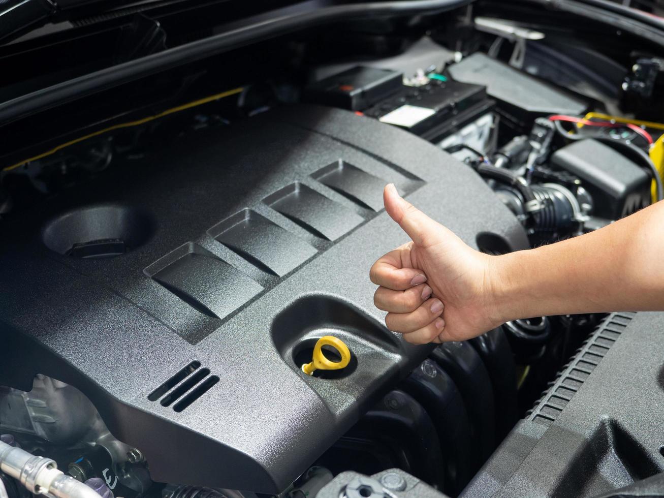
what depth is the black plastic cover at (516, 90) at
Answer in meters. Return JSON. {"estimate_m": 1.56}
